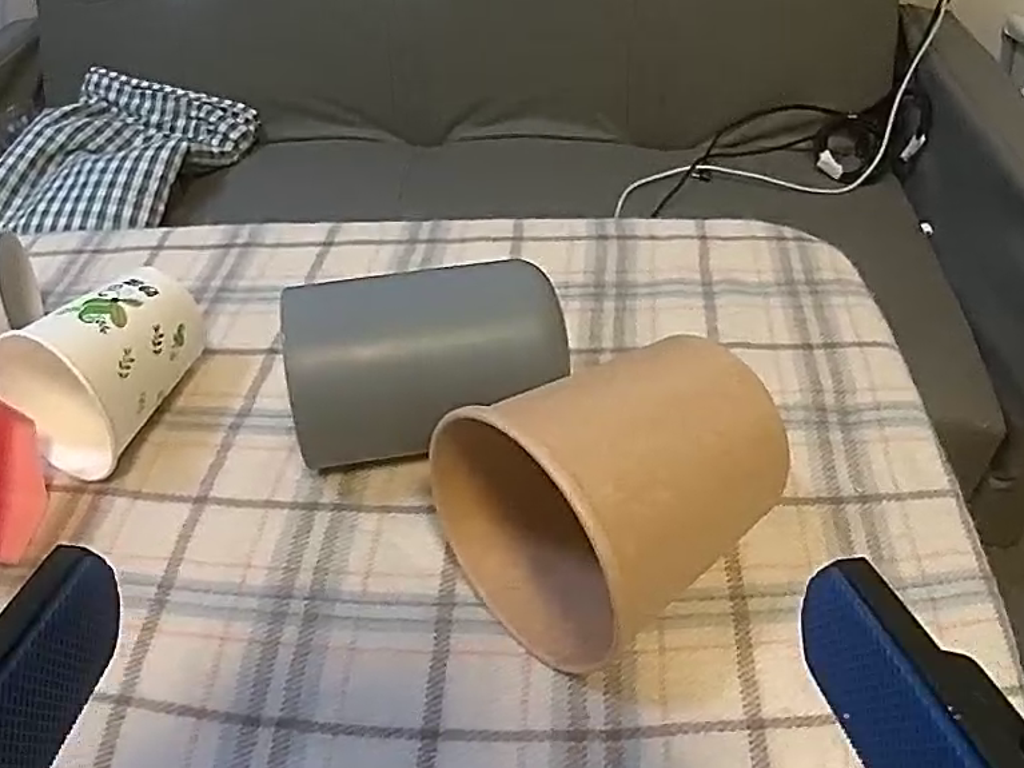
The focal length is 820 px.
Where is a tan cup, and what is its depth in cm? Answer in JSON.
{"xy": [586, 497], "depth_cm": 20.0}
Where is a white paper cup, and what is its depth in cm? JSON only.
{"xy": [98, 365], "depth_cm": 29.2}
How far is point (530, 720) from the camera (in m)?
0.229
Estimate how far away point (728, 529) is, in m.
0.230
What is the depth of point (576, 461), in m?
0.206
